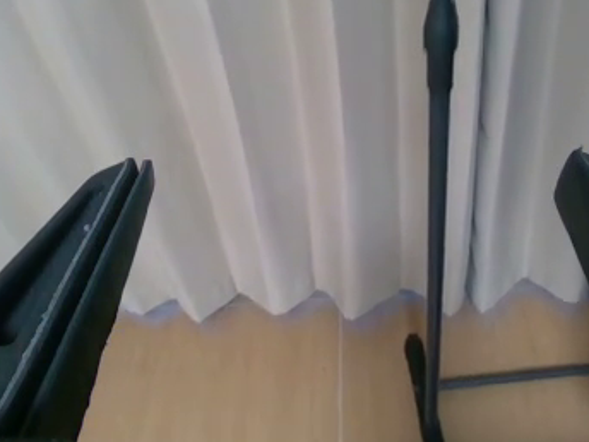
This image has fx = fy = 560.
the depth at pixel column 475, row 295?
=> 117.4 centimeters.
Measured from the camera, is pixel column 76, row 2 farther than pixel column 213, row 374?
=> No.
Depth ordering question: pixel column 571, row 55 in front of pixel column 165, row 398 relative to the camera?
=> Yes.
How far away does pixel column 324, row 401 sit from the point where this was shot?
=> 113.0 centimeters.
Pixel column 202, row 322 is how far from the camera?
=> 131.1 centimeters.
Distance between pixel column 475, row 295 and pixel column 571, row 55 please
=> 54.5 centimeters.
Q: distance between pixel column 324, row 401 and pixel column 76, row 2?
=> 84.7 centimeters.
